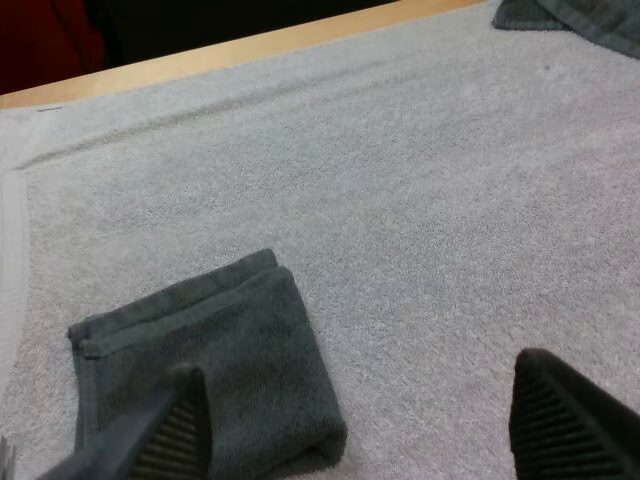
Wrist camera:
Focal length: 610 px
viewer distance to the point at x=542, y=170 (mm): 464
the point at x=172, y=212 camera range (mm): 479
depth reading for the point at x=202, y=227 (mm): 464
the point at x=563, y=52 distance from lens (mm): 572
